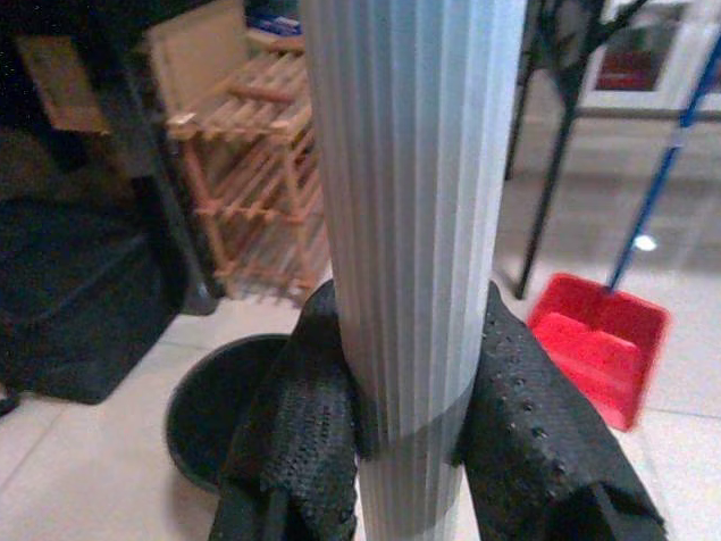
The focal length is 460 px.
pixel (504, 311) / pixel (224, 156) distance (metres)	1.019
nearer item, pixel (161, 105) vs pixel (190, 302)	pixel (161, 105)
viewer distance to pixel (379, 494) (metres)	0.086
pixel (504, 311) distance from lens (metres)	0.075
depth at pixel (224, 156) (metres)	1.004
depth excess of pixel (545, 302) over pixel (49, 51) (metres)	0.207
